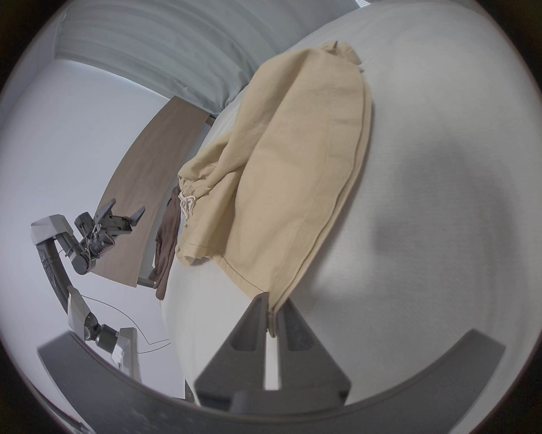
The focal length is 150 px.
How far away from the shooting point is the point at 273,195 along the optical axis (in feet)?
0.464

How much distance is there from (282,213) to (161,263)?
493 millimetres

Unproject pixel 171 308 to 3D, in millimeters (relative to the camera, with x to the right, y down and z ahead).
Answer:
(-242, 222, 278)

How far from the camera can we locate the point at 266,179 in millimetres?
149

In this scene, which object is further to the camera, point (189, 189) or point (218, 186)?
point (189, 189)

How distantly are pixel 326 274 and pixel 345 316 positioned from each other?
0.080 ft

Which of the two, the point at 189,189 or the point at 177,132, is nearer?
the point at 189,189

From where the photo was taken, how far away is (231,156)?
0.623 feet

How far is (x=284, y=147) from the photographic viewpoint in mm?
131

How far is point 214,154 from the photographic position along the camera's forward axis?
20.9 centimetres

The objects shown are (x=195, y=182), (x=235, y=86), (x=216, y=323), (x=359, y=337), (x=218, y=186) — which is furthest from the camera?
(x=235, y=86)

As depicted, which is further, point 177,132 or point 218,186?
point 177,132

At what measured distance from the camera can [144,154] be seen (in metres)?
0.767

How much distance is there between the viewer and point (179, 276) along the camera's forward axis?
293 mm

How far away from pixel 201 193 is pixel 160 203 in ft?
2.527

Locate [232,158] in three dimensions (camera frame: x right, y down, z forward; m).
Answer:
(-0.053, -0.082, 0.192)

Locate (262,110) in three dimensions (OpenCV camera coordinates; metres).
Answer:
(-0.009, -0.113, 0.134)

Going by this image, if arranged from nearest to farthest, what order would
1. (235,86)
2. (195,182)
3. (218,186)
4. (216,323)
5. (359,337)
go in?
(359,337), (216,323), (218,186), (195,182), (235,86)

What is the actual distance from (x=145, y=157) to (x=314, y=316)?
1223 millimetres

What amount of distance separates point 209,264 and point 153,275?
1.431 ft

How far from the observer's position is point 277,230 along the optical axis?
0.141 metres

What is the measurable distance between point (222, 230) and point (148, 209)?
89.8 centimetres

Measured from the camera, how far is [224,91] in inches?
36.93
